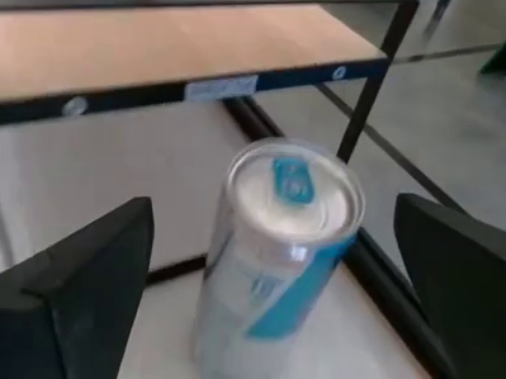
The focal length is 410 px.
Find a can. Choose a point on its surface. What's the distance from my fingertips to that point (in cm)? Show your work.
Where the fingertips would meet: at (275, 219), depth: about 10.9 cm
Can: at (291, 200), depth: about 14.5 cm
Ahead = object depth - fingertip depth = 14.5 - 10.9 = 3.6 cm
Right of the fingertips: about 0.9 cm
Down from the fingertips: about 0.0 cm
Total distance = sqrt(ahead^2 + right^2 + down^2) = sqrt(3.6^2 + 0.9^2 + 0.0^2) = 3.7 cm
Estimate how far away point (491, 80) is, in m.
2.51
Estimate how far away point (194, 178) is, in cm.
32.8
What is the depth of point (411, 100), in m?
2.13
